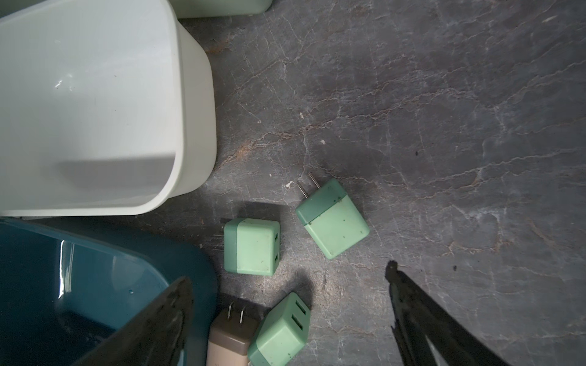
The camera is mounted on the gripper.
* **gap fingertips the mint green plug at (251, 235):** 9cm.
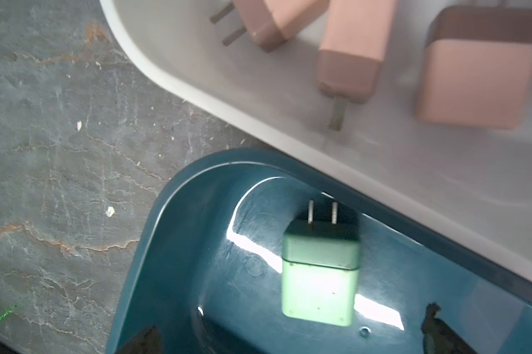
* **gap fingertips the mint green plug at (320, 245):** 6cm.
